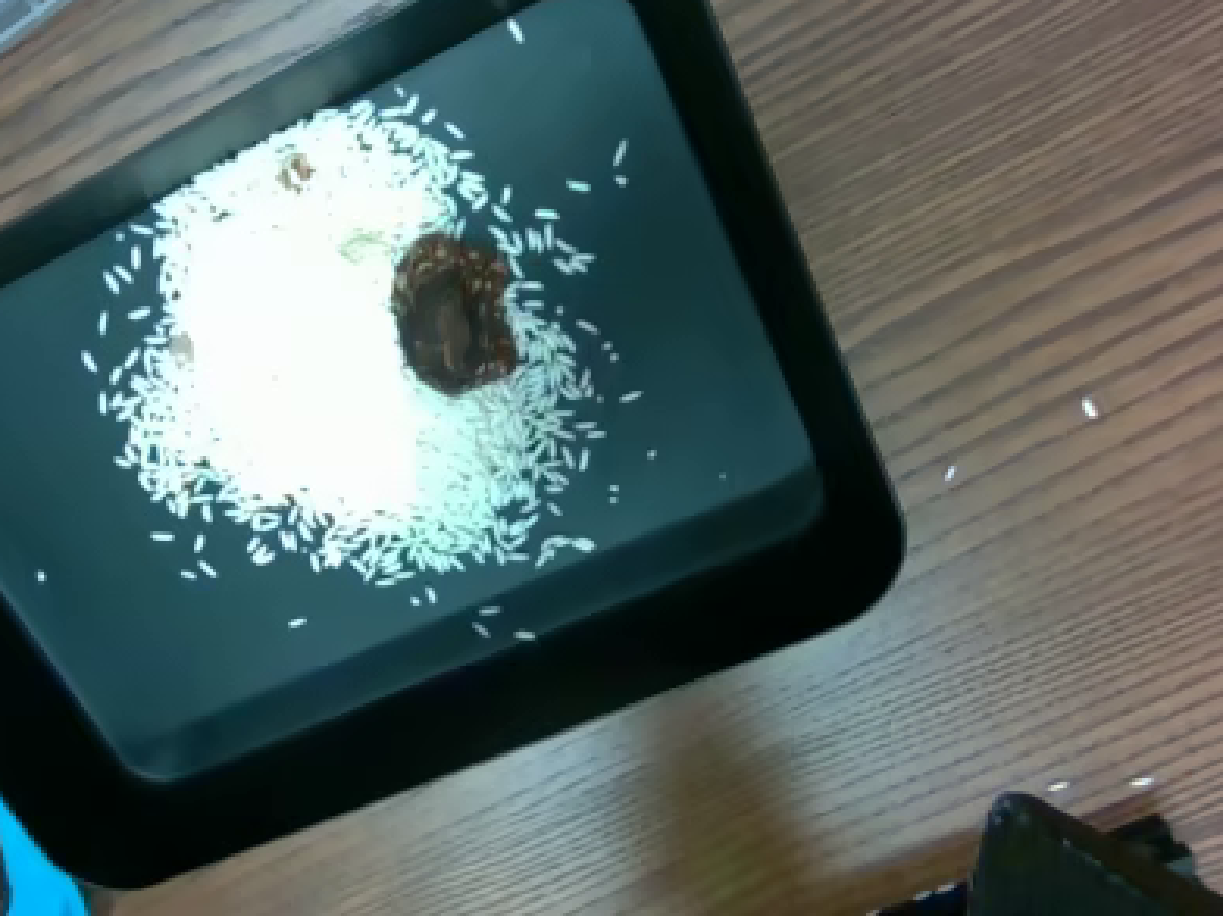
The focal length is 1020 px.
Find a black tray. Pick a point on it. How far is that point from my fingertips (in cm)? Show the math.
Where the fingertips would meet: pixel (480, 846), depth: about 9.5 cm
Black tray: pixel (173, 729), depth: about 34.2 cm
Forward = object depth - fingertip depth = 34.2 - 9.5 = 24.7 cm
Right of the fingertips: about -10.4 cm
Down from the fingertips: about 5.1 cm
Total distance = sqrt(forward^2 + right^2 + down^2) = sqrt(24.7^2 + (-10.4)^2 + 5.1^2) = 27.3 cm
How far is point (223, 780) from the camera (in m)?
0.34
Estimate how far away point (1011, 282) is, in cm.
28.0
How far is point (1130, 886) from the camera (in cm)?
7.3
